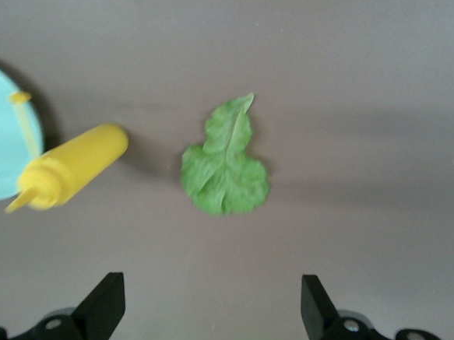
**from the fingertips to the leaf, what's the x, y, z offset in cm? axes are x right, y down, z forward.**
(-0.2, -4.5, 24.2)

**Estimate the yellow squeeze bottle's position minus the fingertip point, component-wise along the camera axes x right, y down, z forward, in cm.**
(-14.9, -5.6, 10.1)

